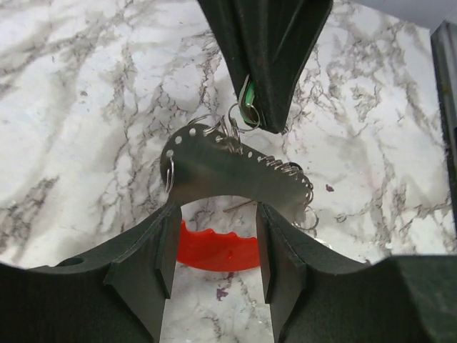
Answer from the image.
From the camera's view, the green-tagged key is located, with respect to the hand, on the right.
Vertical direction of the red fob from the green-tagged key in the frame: down
